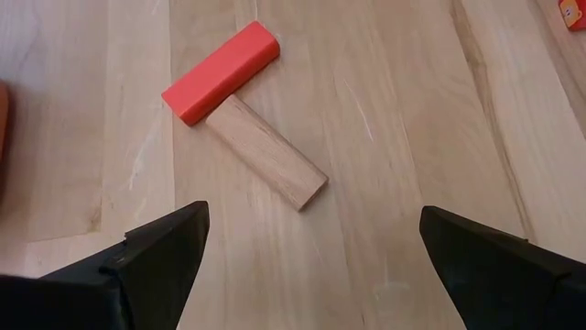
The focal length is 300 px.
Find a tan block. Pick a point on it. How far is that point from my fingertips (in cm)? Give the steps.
Where the fingertips would meet: pixel (322, 219), depth ≈ 11.0 cm
Tan block: pixel (266, 152), depth ≈ 17.2 cm
Forward = object depth - fingertip depth = 17.2 - 11.0 = 6.2 cm
Right of the fingertips ≈ -2.7 cm
Down from the fingertips ≈ -2.8 cm
Distance = sqrt(forward^2 + right^2 + down^2) = sqrt(6.2^2 + (-2.7)^2 + (-2.8)^2) = 7.3 cm
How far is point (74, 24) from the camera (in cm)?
22.1
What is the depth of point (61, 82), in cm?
20.9
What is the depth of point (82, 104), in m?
0.20
